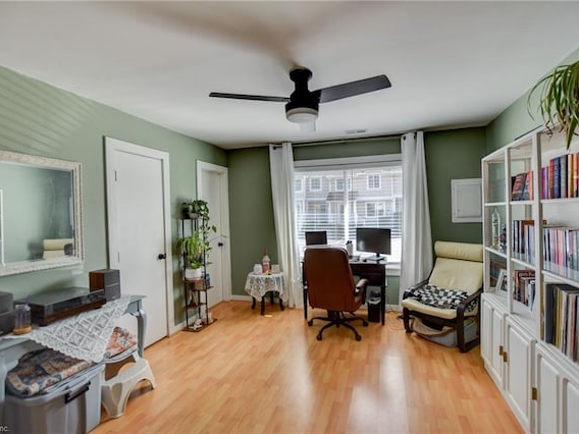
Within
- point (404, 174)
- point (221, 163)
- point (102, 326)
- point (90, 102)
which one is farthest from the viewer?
point (221, 163)

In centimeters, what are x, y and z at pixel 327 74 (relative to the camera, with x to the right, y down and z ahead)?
(29, -106, 227)

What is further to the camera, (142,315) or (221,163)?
(221,163)

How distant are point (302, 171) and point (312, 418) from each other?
3198mm

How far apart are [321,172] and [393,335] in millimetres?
2364

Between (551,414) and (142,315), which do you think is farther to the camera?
(142,315)

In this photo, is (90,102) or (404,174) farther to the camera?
(404,174)

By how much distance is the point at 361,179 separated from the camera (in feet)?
14.2

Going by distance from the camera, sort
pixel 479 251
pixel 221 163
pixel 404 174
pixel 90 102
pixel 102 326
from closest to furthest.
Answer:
pixel 102 326 < pixel 90 102 < pixel 479 251 < pixel 404 174 < pixel 221 163

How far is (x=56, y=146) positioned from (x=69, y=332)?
142cm

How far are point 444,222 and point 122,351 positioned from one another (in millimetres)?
3757

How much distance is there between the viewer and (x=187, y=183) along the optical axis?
392cm

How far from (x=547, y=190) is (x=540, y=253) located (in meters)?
0.37

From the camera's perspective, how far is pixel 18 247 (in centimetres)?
217

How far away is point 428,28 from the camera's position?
173 cm

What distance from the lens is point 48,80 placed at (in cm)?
234

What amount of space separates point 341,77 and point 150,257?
8.57ft

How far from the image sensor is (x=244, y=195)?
4.78 metres

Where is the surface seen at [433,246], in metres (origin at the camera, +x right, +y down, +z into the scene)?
(1.88, 0.38, 3.93)

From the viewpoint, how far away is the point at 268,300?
4.68 meters

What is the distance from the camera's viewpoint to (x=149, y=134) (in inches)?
132

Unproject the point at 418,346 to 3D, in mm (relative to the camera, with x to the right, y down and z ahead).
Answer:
(1302, 1309, 3047)

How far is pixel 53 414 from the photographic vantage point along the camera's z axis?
6.08 ft
